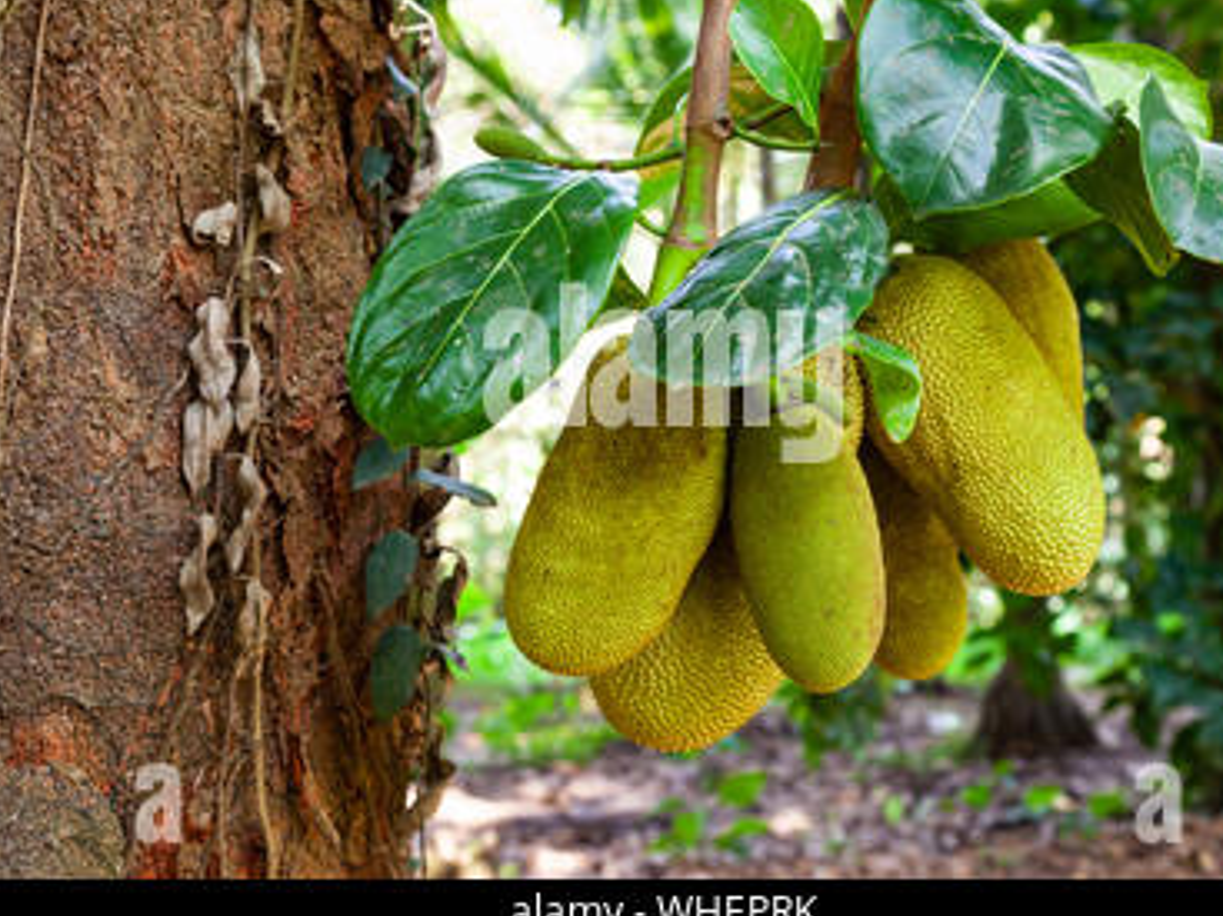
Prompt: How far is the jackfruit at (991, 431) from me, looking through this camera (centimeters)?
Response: 185.5cm

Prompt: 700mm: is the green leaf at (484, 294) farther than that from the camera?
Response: yes

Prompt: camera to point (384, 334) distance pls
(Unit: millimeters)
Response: 1734mm

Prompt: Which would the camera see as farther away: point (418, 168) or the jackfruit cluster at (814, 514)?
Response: point (418, 168)

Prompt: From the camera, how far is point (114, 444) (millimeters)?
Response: 1910mm

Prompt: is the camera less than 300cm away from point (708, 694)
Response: yes

